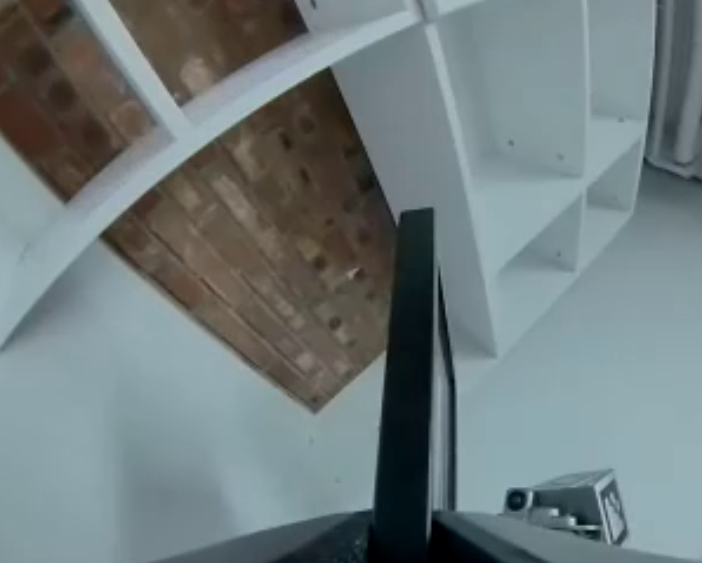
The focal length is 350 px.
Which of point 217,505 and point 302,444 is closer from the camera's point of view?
point 217,505

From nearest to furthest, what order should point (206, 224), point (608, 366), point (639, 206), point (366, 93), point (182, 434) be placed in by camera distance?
point (182, 434) < point (366, 93) < point (206, 224) < point (608, 366) < point (639, 206)

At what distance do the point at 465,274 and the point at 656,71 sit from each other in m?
1.331

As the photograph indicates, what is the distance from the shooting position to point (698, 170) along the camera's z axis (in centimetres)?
116.6

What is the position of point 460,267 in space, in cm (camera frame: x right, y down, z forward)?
(20.3, -2.9, 64.8)

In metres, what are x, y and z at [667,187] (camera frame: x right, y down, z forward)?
(1.452, -0.502, 1.284)

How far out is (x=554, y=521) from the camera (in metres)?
0.201

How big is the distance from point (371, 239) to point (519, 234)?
0.347 m

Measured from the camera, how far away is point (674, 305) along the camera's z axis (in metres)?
0.959

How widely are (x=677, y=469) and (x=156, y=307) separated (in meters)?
1.312

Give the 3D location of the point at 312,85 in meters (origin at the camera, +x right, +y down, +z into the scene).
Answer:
(-0.075, -0.346, 0.611)

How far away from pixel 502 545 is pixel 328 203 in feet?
2.354

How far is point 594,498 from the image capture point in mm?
193

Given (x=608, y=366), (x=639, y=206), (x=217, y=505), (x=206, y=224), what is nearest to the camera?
(x=217, y=505)

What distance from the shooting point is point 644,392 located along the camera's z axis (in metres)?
0.839

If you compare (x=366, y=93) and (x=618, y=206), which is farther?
(x=618, y=206)

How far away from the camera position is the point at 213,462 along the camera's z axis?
457 millimetres

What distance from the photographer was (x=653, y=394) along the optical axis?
82.1cm

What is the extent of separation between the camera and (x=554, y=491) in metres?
0.225

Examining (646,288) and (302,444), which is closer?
(302,444)

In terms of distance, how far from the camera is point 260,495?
483 mm

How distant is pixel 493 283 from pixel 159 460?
1.914 ft

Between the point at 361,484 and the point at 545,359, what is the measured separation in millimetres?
736
